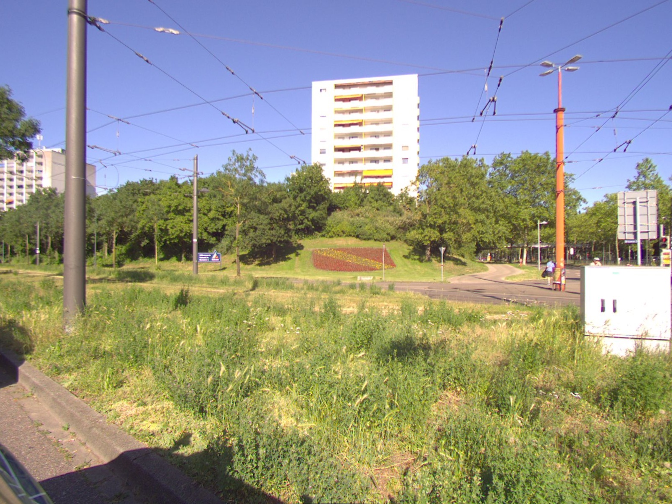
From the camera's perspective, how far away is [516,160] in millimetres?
75598

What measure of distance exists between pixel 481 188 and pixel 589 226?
2127cm

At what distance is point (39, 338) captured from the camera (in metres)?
6.10

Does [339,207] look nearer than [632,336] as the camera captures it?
No

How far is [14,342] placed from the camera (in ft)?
20.5

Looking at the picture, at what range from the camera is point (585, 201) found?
70.0 metres

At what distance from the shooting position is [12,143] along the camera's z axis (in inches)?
606

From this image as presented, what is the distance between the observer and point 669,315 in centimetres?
626

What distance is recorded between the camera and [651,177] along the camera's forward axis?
5385cm

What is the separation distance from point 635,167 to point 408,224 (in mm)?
30203

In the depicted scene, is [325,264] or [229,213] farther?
[229,213]

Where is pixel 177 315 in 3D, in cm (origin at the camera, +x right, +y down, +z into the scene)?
(-353, 138, 934)

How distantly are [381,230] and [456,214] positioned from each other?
10261 millimetres

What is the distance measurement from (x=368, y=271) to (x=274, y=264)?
438 inches

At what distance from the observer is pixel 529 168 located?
225 feet

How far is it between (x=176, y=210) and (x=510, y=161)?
5611 centimetres

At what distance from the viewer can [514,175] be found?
73731mm

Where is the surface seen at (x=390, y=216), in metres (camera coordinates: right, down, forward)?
(7.65, -4.89, 58.70)

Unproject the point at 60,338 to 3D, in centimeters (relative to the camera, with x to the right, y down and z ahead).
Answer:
(-437, 133, 665)

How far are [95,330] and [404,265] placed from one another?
134 ft

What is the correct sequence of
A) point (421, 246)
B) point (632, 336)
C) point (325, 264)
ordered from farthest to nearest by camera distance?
point (421, 246)
point (325, 264)
point (632, 336)

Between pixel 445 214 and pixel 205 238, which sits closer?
pixel 445 214

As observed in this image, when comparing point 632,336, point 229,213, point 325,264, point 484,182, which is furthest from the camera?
point 484,182
